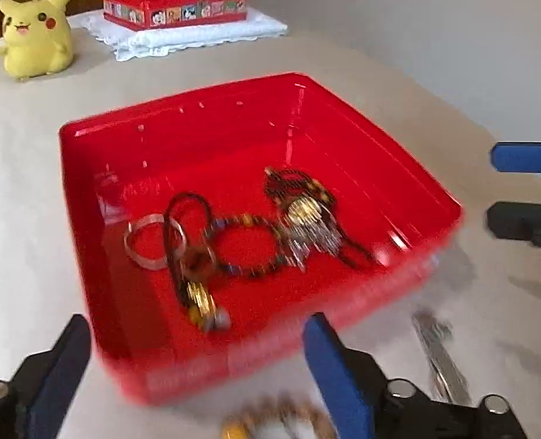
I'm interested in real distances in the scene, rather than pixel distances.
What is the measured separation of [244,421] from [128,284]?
127 millimetres

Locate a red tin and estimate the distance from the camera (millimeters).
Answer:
(174, 4), 559 millimeters

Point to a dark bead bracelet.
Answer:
[247, 246]

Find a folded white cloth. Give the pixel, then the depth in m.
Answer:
(198, 37), 0.574 m

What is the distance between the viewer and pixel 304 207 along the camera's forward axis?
0.295 metres

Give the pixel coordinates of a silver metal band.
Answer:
(443, 363)

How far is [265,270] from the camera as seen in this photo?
0.260 meters

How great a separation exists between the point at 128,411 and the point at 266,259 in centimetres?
14.7

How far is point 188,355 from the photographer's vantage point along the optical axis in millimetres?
151

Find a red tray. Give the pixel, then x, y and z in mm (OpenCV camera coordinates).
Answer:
(367,130), at (87, -77, 302)

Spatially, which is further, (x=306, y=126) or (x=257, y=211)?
(x=306, y=126)

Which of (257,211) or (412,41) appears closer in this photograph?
(257,211)

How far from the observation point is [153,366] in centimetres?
14.5

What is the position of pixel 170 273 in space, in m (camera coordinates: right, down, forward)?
(-0.070, 0.038, 0.243)

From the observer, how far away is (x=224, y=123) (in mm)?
349

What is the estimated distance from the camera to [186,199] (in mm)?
304

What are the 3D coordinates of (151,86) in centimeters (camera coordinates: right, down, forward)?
(-16.0, -18.7, 45.5)

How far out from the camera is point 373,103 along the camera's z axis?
1.554 feet

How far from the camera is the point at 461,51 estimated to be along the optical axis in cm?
90.3

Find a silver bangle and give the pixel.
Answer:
[142, 241]

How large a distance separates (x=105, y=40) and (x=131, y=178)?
44.4 cm

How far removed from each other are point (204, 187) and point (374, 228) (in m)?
0.155
